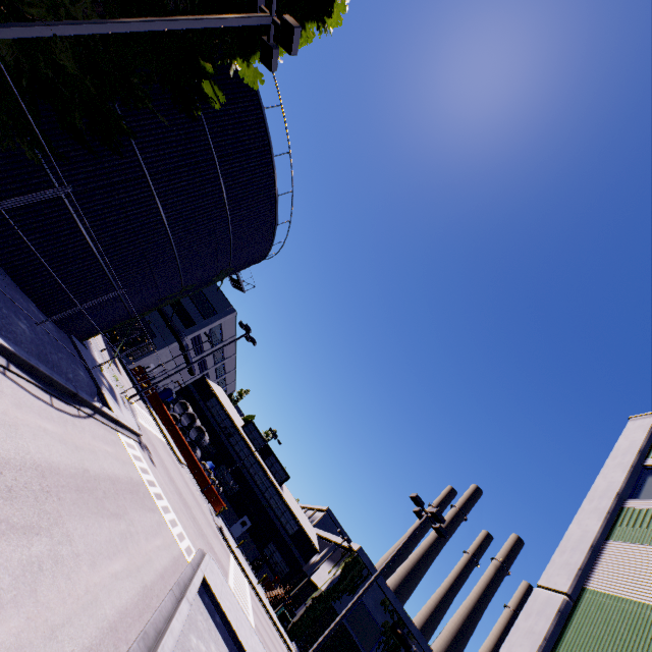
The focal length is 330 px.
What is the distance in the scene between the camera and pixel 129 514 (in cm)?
1009

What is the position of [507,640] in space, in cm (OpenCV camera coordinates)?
(440, 760, 788)

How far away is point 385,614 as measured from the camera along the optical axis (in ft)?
116

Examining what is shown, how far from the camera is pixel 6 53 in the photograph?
8109 mm

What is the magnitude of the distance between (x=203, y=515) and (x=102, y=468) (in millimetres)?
20381

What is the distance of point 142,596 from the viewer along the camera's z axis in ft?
25.0

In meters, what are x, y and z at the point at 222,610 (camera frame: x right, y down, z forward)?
(-4.15, 11.42, 13.07)

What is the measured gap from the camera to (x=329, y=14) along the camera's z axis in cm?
1308

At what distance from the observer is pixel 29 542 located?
16.4 ft

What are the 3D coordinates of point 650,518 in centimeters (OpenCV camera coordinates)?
(830, 491, 834)

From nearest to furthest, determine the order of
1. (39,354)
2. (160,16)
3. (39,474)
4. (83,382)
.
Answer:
(39,474) < (160,16) < (39,354) < (83,382)

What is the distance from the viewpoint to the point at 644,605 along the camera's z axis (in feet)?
22.1

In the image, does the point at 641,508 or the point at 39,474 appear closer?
the point at 39,474

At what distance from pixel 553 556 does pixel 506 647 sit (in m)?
2.72

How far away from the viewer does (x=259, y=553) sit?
42.4 m

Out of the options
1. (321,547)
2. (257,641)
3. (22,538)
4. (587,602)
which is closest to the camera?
(22,538)

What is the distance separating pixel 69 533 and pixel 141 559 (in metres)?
3.51

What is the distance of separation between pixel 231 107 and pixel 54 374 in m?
12.9

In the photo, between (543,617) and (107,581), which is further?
(543,617)

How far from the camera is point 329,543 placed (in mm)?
48250

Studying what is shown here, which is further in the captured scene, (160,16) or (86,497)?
(160,16)

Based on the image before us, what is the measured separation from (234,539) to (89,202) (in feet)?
144

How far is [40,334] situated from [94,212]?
511cm
